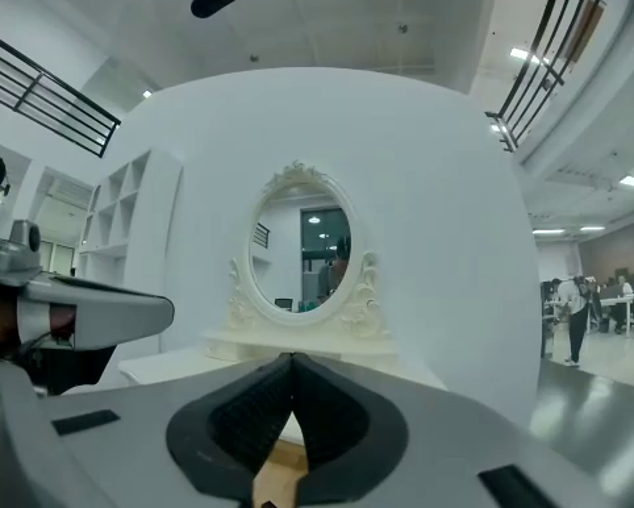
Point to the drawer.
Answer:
[282, 463]

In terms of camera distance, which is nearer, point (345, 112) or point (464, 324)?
point (464, 324)

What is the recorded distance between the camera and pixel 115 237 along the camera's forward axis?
840mm

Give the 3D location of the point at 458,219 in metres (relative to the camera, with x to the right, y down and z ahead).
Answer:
(0.564, -0.138, 0.710)

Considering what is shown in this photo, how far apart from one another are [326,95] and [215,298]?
1.273 m

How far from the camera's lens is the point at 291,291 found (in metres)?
0.793

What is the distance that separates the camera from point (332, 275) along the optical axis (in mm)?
774

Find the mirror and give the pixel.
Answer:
[307,242]

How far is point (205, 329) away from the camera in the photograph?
2.668ft

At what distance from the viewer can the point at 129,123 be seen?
1.660 meters

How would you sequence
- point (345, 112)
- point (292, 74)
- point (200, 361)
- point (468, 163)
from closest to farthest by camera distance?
point (200, 361), point (468, 163), point (345, 112), point (292, 74)

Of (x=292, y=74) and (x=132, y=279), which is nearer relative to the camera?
(x=132, y=279)

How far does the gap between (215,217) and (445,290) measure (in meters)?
1.087

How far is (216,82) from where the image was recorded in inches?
52.40

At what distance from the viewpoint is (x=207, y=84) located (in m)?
1.354

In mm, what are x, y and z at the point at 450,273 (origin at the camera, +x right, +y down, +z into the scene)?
(496, 69, 673)

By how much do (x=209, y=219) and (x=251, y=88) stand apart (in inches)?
41.90

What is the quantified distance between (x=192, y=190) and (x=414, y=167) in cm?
120.2

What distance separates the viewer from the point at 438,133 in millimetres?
806
